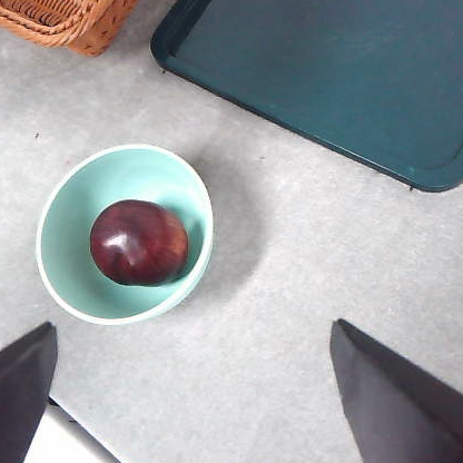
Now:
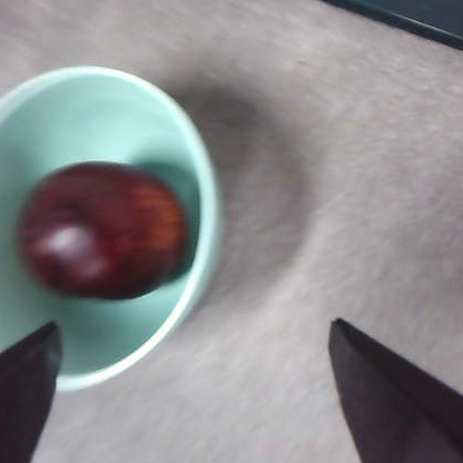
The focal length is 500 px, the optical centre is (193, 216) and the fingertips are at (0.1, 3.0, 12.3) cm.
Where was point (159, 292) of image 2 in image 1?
[167, 286]
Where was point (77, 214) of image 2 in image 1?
[131, 225]
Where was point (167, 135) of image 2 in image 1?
[180, 190]
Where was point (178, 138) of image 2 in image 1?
[188, 192]
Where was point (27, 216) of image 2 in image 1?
[98, 225]
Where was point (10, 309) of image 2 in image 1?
[71, 283]
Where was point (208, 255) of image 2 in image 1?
[206, 260]
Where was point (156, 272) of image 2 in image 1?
[170, 268]
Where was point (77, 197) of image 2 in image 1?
[131, 216]
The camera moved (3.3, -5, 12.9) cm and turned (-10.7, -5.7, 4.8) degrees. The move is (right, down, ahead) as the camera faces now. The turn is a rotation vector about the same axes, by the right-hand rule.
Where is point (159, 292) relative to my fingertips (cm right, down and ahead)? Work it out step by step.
Match in image 1: (167, 286)
Lens distortion: small
With the camera's turn undone = (167, 286) rotated by (10.7, 5.7, -4.8) degrees = (219, 192)
Parallax in y = 192 − 292 = -100 px
Pixels from centre = 192 − 216 = -24 px
Depth = (focal length × move down − pixels from centre × move ahead) ÷ parallax = (500 × (-5) − (-24) × 12.9) ÷ (-100) = (-2500 − (-309.6)) ÷ (-100) = -2190.4 ÷ (-100) = 21.9 cm
Right of the camera = (x − centre x) × depth ÷ focal length = (159 − 193) × 21.9 ÷ 500 = -1.5 cm
Down from the camera = (y − centre y) × depth ÷ focal length = (292 − 216) × 21.9 ÷ 500 = 3.3 cm
Offset = (right, down, depth) − fingertips = (-1.5, 3.3, 21.9) − (0.1, 3.0, 12.3) = (-1.6, 0.3, 9.6) cm
Between the fingers? no
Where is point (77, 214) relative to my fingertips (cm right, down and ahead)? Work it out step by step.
Match in image 1: (131, 225)
Lens distortion: small
With the camera's turn undone = (131, 225) rotated by (10.7, 5.7, -4.8) degrees = (178, 134)
Parallax in x = 178 − 77 = 101 px
Pixels from centre = 178 − 193 = -15 px
Depth = (focal length × move right − pixels from centre × move ahead) ÷ parallax = (500 × 3.3 − (-15) × 12.9) ÷ 101 = (1650 − (-193.5)) ÷ 101 = 1843.5 ÷ 101 = 18.3 cm
Right of the camera = (x − centre x) × depth ÷ focal length = (77 − 193) × 18.3 ÷ 500 = -4.2 cm
Down from the camera = (y − centre y) × depth ÷ focal length = (214 − 216) × 18.3 ÷ 500 = -0.1 cm
Offset = (right, down, depth) − fingertips = (-4.2, -0.1, 18.3) − (0.1, 3.0, 12.3) = (-4.3, -3.1, 6.0) cm
Between the fingers? no
